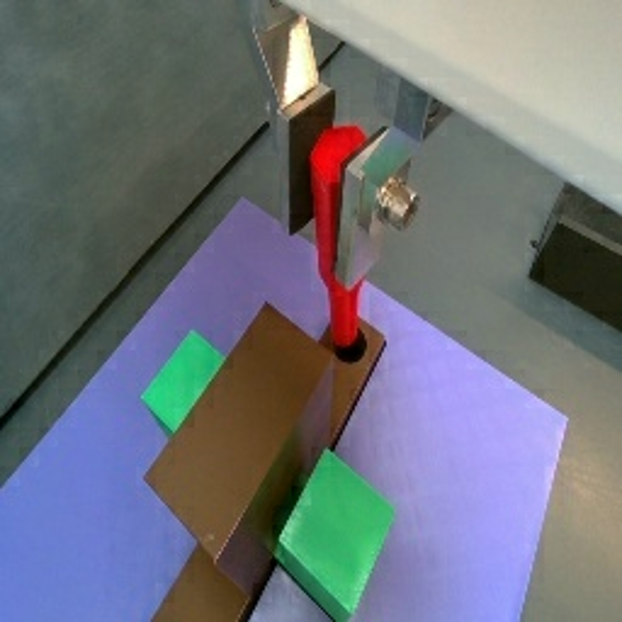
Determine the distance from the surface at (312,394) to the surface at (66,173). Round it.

Roughly 26cm in a straight line.

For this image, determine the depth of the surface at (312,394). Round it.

It's about 13cm away.

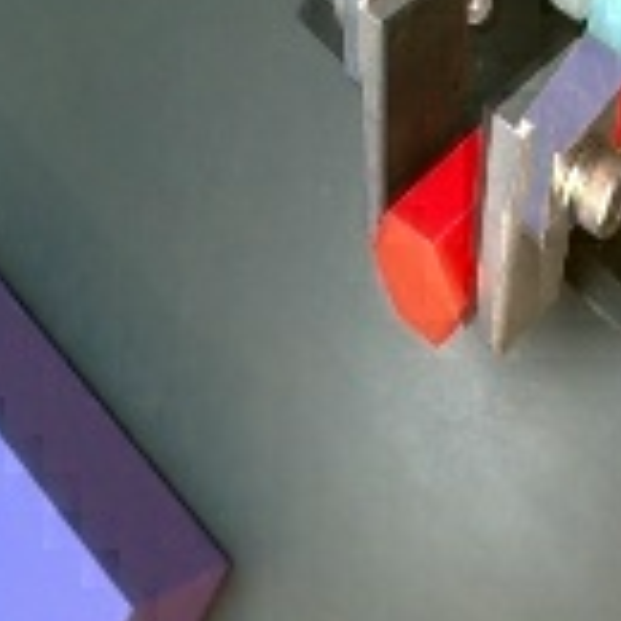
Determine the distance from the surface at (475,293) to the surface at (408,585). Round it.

Roughly 10cm in a straight line.

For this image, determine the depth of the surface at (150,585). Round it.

It's about 21cm away.

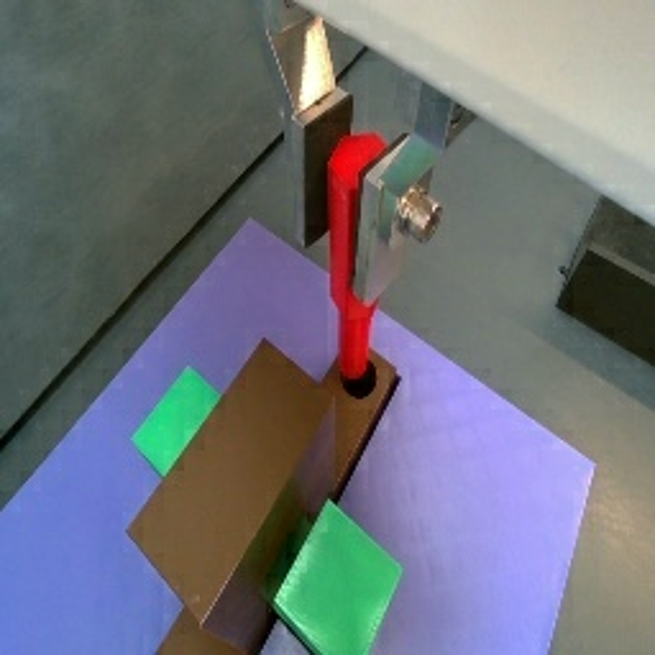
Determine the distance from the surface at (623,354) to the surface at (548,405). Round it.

Roughly 7cm in a straight line.

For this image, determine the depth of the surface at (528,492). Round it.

It's about 19cm away.

